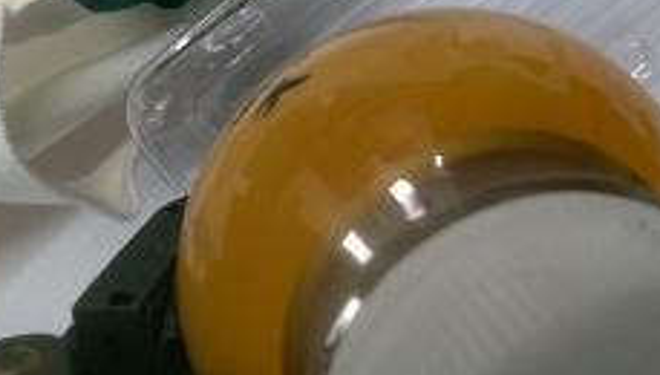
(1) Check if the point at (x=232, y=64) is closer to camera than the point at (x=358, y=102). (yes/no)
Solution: No.
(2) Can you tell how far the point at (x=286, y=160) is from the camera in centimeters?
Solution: 7.9 cm.
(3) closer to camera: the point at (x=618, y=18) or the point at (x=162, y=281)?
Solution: The point at (x=162, y=281).
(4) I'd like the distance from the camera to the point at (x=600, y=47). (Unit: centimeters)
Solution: 21.0 cm.
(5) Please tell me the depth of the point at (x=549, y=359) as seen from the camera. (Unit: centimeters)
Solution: 4.6 cm.
